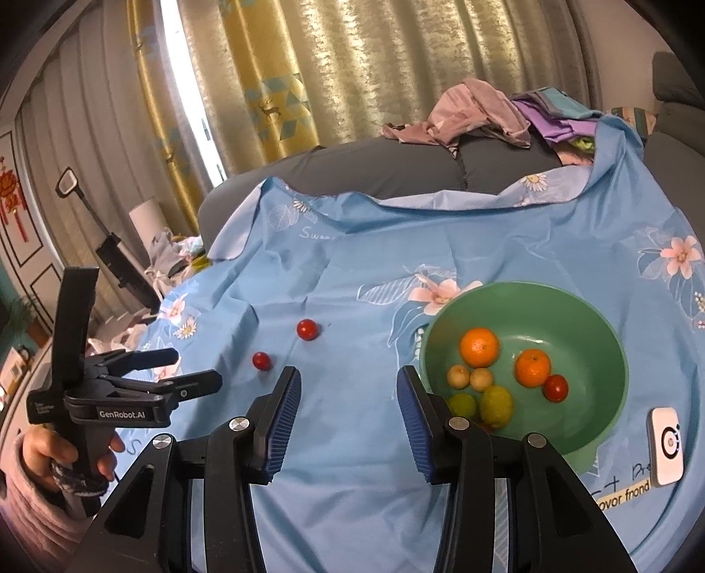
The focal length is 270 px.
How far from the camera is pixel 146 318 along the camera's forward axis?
49.95 inches

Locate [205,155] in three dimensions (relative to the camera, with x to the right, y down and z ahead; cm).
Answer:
(-63.3, -63.6, 92.5)

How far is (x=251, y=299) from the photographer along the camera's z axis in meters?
0.489

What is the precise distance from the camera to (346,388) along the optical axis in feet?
1.011

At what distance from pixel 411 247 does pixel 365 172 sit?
23.5 centimetres

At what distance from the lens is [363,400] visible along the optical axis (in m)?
0.289

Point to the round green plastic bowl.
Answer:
[613,365]

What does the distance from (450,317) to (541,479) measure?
0.759 ft

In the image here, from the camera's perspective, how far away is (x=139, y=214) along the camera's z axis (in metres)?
0.899

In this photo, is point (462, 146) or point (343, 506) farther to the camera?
point (462, 146)

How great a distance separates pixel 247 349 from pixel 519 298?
0.384m

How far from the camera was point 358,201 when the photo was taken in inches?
23.11

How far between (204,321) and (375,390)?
0.366 metres

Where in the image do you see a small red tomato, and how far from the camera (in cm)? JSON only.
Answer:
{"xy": [556, 388], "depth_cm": 20.3}

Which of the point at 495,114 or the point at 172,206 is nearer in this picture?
the point at 495,114

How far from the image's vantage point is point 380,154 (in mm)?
592

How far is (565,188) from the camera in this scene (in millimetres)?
418

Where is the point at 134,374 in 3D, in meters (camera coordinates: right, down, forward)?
(-0.432, 0.144, 0.398)

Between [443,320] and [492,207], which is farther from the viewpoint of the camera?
[492,207]
